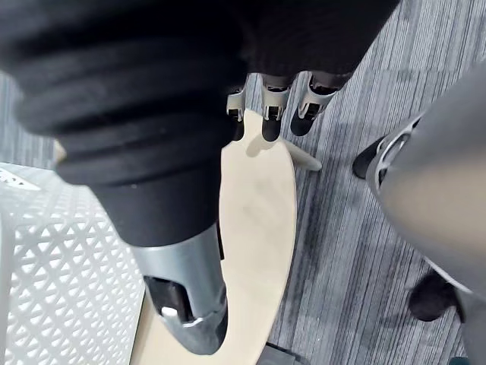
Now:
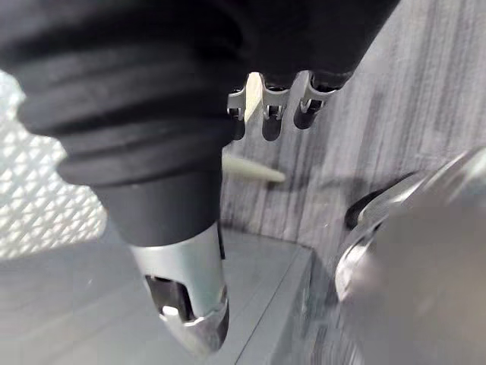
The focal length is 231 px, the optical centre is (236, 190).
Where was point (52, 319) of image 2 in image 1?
out of view
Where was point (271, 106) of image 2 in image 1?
on the gripper
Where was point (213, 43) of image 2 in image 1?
on the gripper
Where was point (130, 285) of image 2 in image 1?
out of view
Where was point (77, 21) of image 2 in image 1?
on the gripper
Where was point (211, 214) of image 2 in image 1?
on the gripper
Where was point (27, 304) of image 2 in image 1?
out of view
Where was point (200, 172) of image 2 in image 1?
on the gripper
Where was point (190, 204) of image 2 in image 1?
on the gripper
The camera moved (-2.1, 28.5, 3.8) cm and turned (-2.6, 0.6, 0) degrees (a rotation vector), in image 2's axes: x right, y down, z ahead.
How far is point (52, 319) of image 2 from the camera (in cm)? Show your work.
Same point in image 1: out of view, so can't triangulate
Estimated depth ≈ 22.6 cm
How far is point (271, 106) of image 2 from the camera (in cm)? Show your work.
Same point in image 1: it moves with the camera, so can't triangulate
Estimated depth ≈ 16.0 cm
